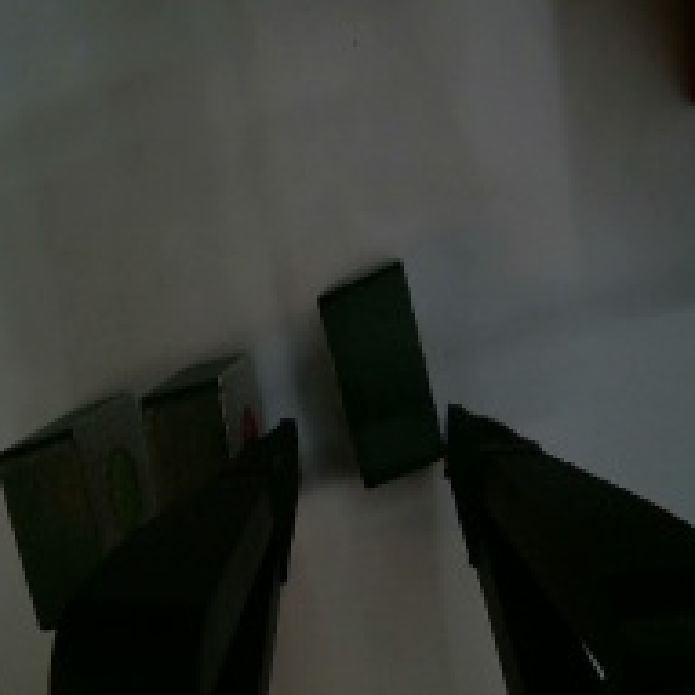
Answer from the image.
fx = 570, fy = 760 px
Could you estimate how far pixel [456, 445] is from the camera?
Answer:
135 millimeters
Determine whether pixel [438, 671] is located at a distance greater than 110 millimeters from the camera. (Y/N)
Answer:
Y
How far does the camera sit from pixel [664, 81]?
Answer:
163 millimeters
Which one is deeper in the image, the white cutting board at [598, 271] or pixel [216, 667]?
Answer:
The white cutting board at [598, 271]
